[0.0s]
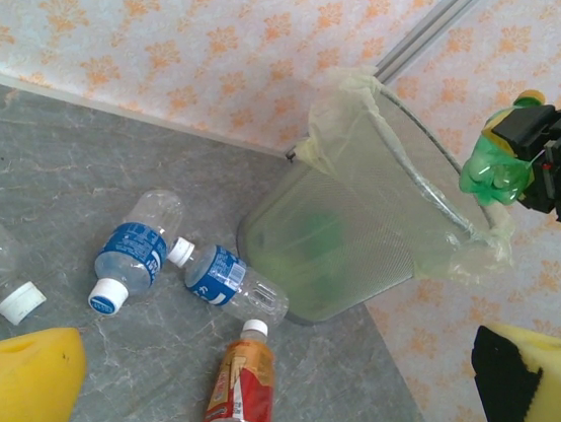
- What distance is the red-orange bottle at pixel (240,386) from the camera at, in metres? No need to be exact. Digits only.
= 0.40
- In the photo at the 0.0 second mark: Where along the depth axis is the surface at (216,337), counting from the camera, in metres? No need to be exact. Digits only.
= 0.48
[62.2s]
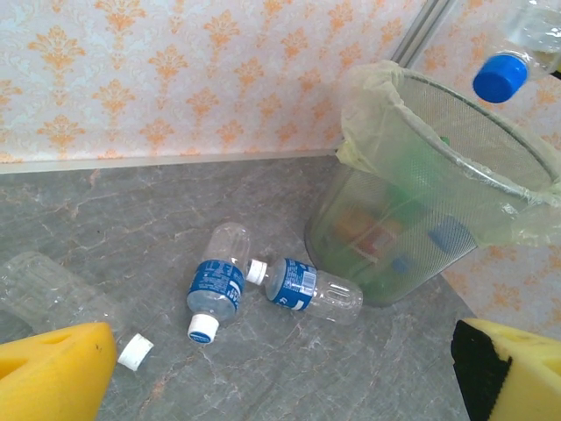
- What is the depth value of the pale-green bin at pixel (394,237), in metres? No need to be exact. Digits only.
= 0.45
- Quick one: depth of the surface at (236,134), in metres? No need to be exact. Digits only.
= 0.69
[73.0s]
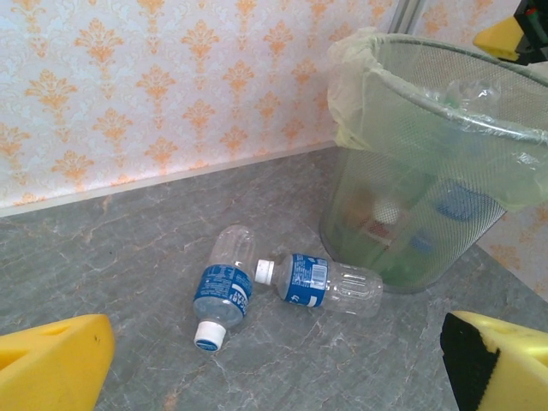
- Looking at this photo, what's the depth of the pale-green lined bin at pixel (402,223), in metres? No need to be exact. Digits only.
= 0.40
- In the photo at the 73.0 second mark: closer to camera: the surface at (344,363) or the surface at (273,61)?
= surface at (344,363)
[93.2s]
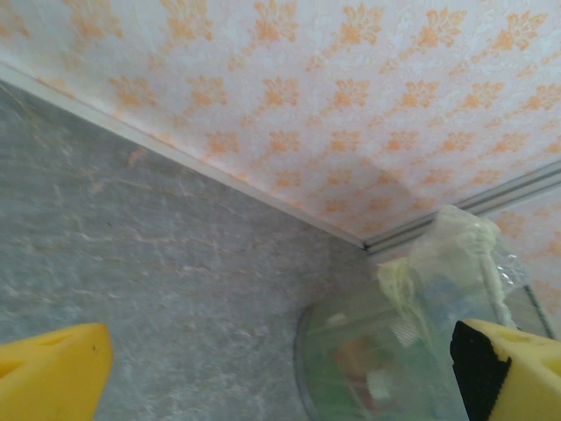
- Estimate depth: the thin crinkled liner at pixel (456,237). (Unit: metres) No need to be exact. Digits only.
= 0.40
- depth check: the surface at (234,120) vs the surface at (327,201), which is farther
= surface at (327,201)
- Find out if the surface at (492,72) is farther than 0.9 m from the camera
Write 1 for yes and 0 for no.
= 0
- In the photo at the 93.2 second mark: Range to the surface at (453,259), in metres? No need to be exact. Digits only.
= 0.38
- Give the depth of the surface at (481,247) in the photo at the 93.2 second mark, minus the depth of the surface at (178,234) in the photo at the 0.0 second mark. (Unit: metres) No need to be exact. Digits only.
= -0.16
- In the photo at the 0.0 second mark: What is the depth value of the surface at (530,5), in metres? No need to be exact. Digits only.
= 0.67
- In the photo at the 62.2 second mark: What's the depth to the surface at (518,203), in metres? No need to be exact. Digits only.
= 0.35
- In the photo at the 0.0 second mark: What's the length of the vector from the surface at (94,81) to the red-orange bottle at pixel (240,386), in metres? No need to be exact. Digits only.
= 0.47
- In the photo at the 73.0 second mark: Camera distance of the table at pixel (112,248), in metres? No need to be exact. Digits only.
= 0.47
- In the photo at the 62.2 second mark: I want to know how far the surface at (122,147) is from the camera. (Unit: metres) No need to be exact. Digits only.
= 0.58
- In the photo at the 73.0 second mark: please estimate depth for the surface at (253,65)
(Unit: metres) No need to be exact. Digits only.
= 0.59
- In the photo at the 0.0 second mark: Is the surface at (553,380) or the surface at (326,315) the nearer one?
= surface at (553,380)
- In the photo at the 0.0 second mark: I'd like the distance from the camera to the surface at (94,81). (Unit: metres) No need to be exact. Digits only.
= 0.58
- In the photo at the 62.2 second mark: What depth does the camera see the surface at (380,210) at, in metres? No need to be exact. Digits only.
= 0.44
